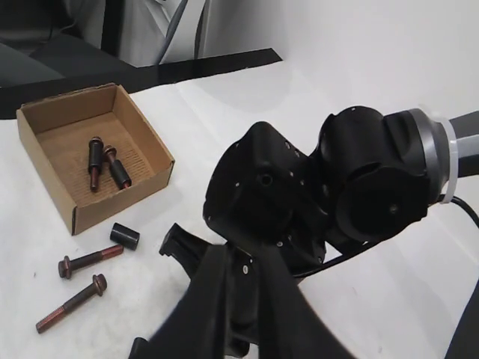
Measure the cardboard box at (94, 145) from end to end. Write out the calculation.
Actual size ≈ 14.6 cm
Opposite edges: (40, 175), (145, 119)
Size in pixels = √((145 − 40)² + (175 − 119)²) = 119 px
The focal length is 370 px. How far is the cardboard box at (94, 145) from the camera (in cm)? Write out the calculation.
Depth = focal length × actual size ÷ size in pixels = 370 × 14.6 ÷ 119 = 45.4 cm
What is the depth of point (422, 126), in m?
0.250
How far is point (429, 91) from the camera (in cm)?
62.2
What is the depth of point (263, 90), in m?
0.747
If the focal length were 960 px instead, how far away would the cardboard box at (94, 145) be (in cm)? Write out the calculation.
Depth = focal length × actual size ÷ size in pixels = 960 × 14.6 ÷ 119 = 117.8 cm
